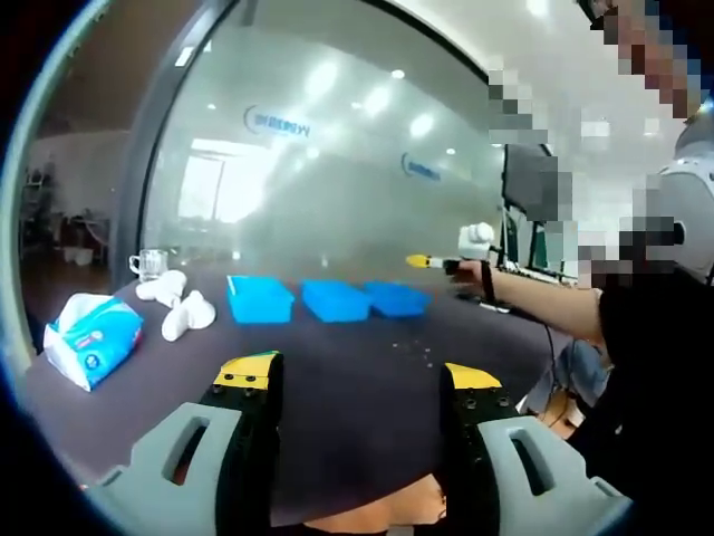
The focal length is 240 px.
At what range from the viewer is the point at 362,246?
0.905 metres

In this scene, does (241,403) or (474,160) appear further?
(474,160)

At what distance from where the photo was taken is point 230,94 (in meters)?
0.579

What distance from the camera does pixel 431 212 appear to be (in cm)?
104.7

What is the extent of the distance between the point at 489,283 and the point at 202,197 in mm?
827

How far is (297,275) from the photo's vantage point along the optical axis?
804mm

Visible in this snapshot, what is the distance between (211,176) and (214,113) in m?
0.237

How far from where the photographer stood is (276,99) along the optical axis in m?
0.657

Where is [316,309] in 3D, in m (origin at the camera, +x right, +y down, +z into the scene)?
(-0.104, 0.106, 0.503)

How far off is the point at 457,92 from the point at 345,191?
97.8 centimetres

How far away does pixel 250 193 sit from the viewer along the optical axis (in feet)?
2.254

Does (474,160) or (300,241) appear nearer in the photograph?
(300,241)

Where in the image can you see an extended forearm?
(536, 304)

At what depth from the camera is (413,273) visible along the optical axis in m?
1.048

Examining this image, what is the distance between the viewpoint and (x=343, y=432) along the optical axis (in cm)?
18.7

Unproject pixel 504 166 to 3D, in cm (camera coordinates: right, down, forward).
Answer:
(53.7, -35.8, 73.8)

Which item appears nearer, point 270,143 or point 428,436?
point 428,436

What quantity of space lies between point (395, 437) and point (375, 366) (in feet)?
0.499
